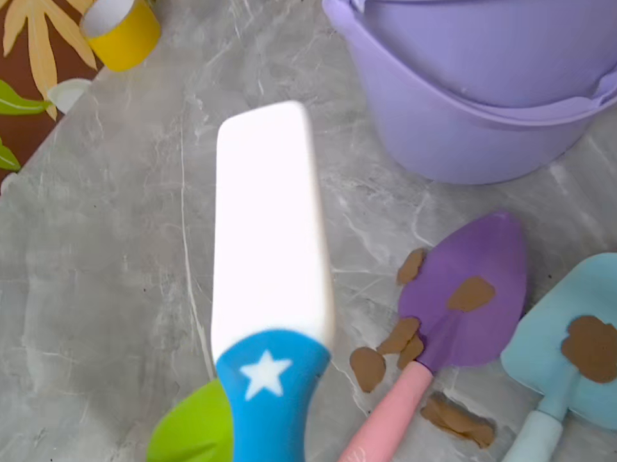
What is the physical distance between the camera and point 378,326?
312 millimetres

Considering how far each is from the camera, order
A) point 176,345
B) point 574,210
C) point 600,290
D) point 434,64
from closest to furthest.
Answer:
point 434,64, point 600,290, point 574,210, point 176,345

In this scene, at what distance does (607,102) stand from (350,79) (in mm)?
227

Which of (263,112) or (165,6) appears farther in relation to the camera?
(165,6)

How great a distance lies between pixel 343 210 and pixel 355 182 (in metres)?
0.026

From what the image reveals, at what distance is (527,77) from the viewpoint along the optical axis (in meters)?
0.239

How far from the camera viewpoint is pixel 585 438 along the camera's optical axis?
0.254 meters

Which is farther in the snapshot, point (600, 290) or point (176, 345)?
point (176, 345)

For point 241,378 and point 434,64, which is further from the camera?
point 434,64

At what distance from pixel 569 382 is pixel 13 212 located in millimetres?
566

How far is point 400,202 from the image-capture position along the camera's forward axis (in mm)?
353

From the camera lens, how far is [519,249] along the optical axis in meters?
0.295

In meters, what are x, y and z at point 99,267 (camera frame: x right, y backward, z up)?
(-0.210, -0.411, -0.035)

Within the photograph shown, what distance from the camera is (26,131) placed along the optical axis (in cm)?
56.2

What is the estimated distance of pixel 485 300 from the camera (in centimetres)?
29.6

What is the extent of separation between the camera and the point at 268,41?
49.5 cm

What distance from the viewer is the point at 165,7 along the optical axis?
59.5 centimetres

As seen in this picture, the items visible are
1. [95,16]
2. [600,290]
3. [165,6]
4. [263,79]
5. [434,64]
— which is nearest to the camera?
[434,64]

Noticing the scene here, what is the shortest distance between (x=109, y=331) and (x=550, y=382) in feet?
1.115

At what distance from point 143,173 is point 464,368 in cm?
35.5

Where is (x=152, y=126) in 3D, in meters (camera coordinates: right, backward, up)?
(-0.180, -0.487, 0.110)

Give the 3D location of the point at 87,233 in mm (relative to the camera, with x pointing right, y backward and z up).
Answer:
(-237, -438, -3)
